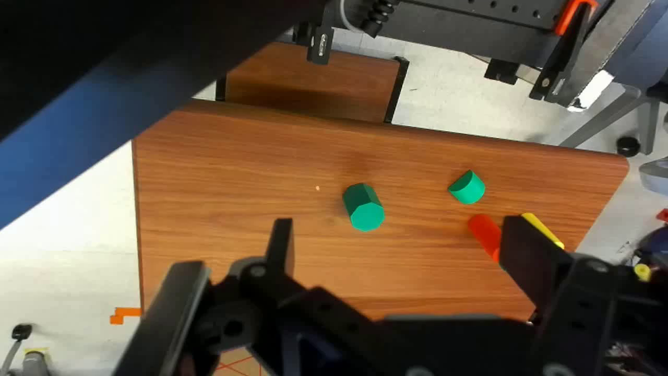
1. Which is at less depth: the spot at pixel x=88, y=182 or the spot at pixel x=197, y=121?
Closer: the spot at pixel x=197, y=121
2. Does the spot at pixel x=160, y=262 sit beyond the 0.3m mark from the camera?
Yes.
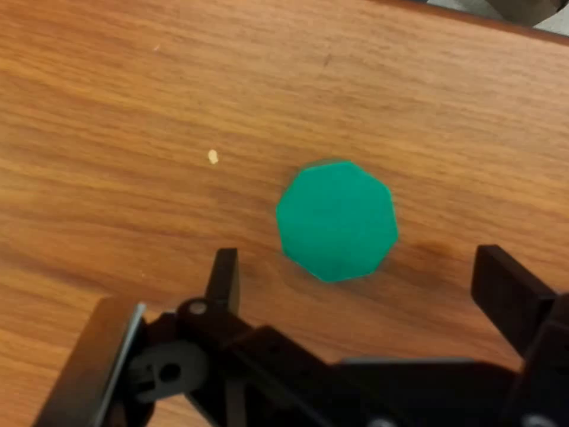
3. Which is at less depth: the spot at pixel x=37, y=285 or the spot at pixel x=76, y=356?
Closer: the spot at pixel x=76, y=356
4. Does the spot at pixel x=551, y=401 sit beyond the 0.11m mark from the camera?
No.
